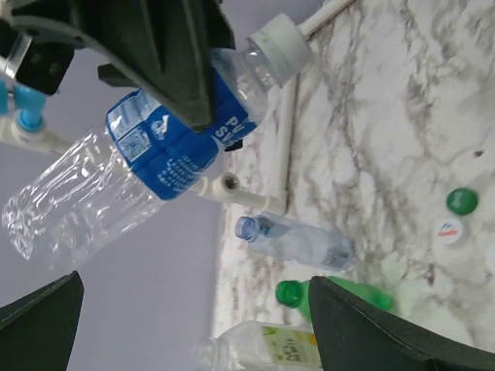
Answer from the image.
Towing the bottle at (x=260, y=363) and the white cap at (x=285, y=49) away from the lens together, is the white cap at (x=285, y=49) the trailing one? Yes.
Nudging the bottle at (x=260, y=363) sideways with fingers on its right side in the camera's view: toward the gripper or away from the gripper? Toward the gripper.
